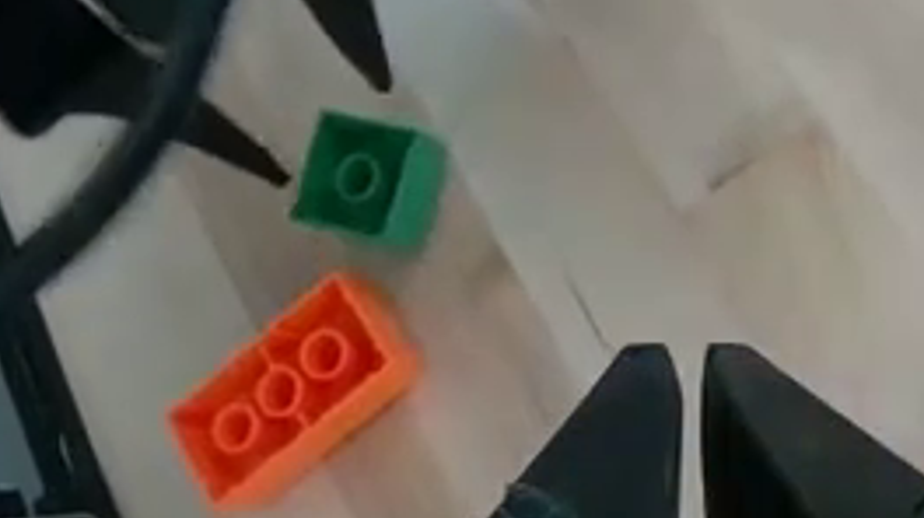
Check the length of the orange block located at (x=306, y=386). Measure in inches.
~2.7 inches.
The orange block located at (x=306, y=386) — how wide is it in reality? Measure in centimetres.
~3.6 centimetres.
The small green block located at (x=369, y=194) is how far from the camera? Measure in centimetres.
~30.7 centimetres.
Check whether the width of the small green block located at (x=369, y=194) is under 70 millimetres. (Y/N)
Y.
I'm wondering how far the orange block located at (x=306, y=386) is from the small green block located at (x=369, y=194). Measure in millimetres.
~54 millimetres.
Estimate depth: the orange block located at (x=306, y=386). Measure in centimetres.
~30.2 centimetres.
